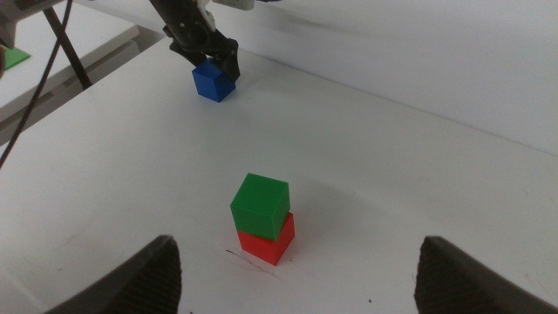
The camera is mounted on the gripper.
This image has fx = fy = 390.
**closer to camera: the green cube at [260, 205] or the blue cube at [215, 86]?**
green cube

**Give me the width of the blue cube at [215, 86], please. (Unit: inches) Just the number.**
3

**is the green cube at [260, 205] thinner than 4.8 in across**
yes

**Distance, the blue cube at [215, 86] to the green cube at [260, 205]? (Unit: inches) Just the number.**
13

